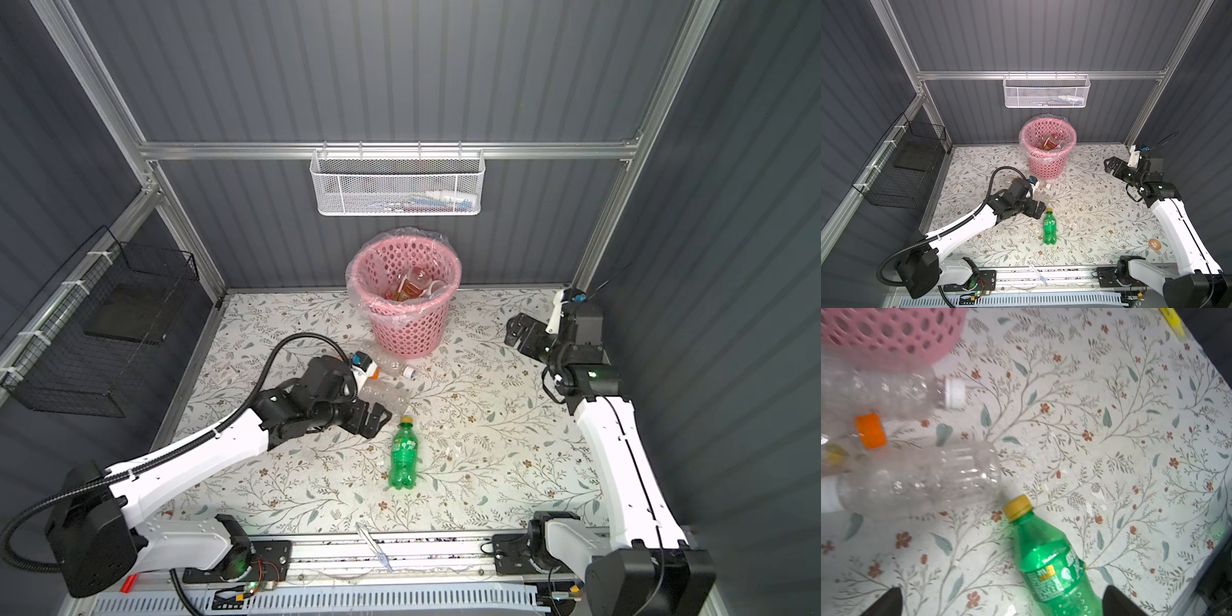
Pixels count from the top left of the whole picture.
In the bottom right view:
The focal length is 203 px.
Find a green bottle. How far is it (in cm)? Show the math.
Position in the image: (1056, 576)
Opposite edges: (1031, 592), (1085, 565)
Apparent size = √((1085 − 1031)² + (592 − 565)²) = 60 px
Actual size ≈ 5.8 cm
Distance = focal length × actual size / apparent size = 203 × 5.8 / 60 = 19.6 cm
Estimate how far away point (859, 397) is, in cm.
18.5
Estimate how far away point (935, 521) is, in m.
0.226
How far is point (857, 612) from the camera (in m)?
0.192
